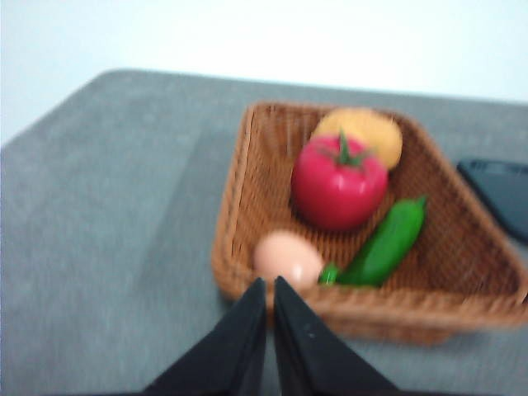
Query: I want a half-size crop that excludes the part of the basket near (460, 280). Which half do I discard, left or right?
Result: right
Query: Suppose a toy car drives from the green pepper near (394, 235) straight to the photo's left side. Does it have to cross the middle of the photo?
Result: yes
